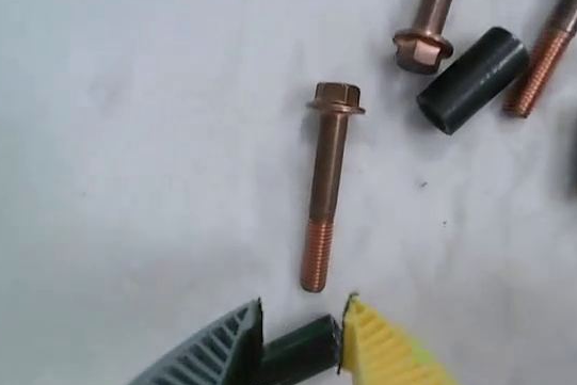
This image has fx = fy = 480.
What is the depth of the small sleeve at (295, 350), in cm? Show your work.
True size ≈ 1.8 cm
Endpoints: (288, 332), (308, 378)
Apparent size = √((308 − 288)² + (378 − 332)²) = 50 px
Depth = focal length × true size / apparent size = 480 × 1.8 / 50 = 17.3 cm
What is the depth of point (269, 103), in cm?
17.5
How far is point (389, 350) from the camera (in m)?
0.092
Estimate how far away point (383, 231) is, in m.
0.176
